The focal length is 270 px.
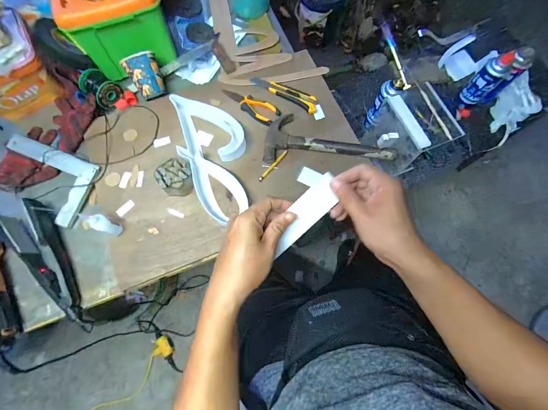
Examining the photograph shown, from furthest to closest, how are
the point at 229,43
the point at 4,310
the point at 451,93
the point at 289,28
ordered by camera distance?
the point at 289,28, the point at 451,93, the point at 229,43, the point at 4,310

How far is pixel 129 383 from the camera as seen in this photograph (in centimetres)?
112.5

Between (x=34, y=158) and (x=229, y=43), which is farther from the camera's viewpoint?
(x=229, y=43)

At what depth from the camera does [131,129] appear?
2.154 ft

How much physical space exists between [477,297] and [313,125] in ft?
1.559

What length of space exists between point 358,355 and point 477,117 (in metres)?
0.861

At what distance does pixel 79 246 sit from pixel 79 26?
0.457 m

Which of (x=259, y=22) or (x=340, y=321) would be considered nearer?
(x=340, y=321)

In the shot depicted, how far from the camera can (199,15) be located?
77.3 centimetres

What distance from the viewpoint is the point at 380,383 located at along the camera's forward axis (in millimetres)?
306

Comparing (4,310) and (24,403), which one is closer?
(4,310)

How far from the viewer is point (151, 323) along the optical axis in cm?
115.2

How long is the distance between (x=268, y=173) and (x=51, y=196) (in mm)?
488

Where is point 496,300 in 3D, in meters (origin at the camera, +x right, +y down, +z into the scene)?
(1.088, 0.467, 1.327)

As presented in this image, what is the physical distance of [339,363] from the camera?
0.345 metres

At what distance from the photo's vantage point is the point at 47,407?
3.647 feet

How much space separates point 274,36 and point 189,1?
0.926 feet

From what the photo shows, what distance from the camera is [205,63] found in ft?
2.380

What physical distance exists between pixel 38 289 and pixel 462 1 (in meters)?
1.920

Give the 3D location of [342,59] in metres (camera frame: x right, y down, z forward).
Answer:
(0.371, -0.795, 1.481)

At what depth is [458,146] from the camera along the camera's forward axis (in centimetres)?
82.8

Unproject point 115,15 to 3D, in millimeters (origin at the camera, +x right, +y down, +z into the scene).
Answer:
(-324, -389, 556)

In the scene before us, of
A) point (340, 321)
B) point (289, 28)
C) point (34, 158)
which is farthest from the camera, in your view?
point (289, 28)
